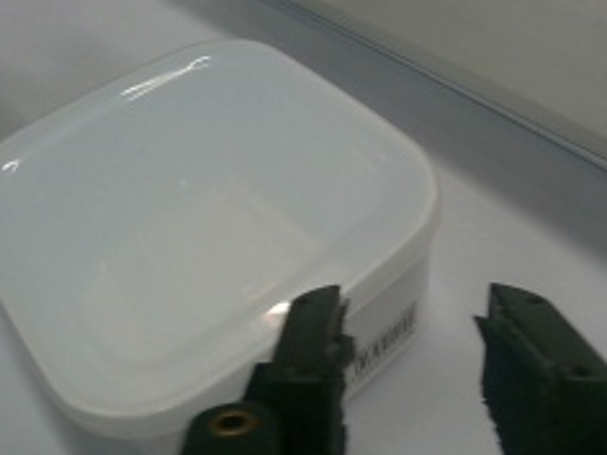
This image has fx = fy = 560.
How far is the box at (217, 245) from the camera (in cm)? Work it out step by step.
Actual size ≈ 11.1 cm
Endpoints: (24, 342), (415, 146)
Size in the image = √((415 - 24)² + (342 - 146)²) = 437 px
Depth = focal length · actual size / size in the image = 560 · 11.1 / 437 = 14.2 cm
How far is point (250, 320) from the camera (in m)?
0.130
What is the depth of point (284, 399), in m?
0.076
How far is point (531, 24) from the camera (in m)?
0.269
